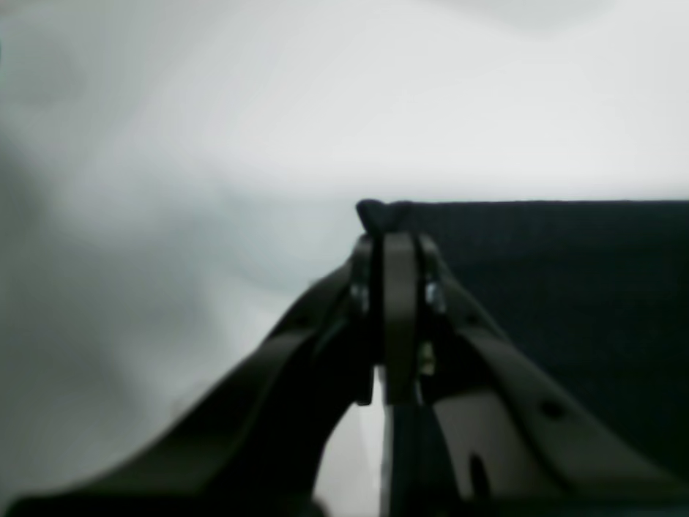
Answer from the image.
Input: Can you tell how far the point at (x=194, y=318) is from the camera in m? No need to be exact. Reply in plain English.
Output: The point at (x=194, y=318) sits about 0.21 metres away.
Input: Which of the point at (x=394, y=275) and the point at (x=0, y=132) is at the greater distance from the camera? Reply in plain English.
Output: Looks like the point at (x=0, y=132).
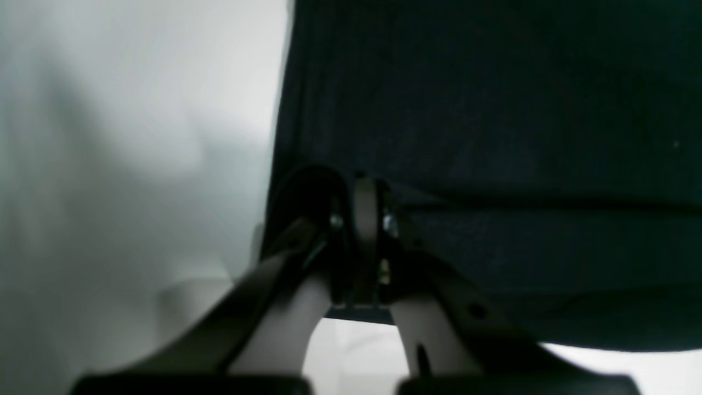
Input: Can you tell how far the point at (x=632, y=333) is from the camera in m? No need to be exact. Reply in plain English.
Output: The point at (x=632, y=333) sits about 0.18 metres away.
